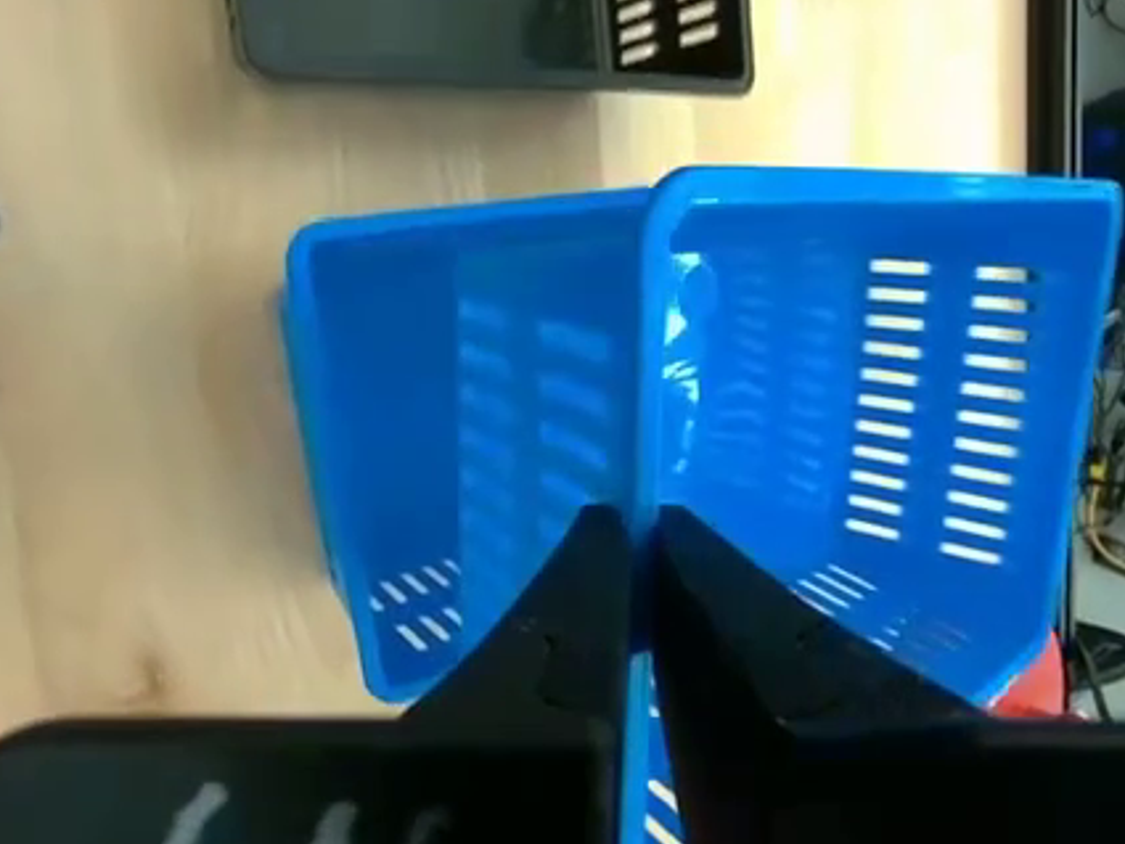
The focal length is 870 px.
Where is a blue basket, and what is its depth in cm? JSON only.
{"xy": [768, 347], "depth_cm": 21.4}
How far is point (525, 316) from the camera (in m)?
0.132
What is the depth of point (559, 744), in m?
0.035
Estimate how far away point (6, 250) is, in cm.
19.6
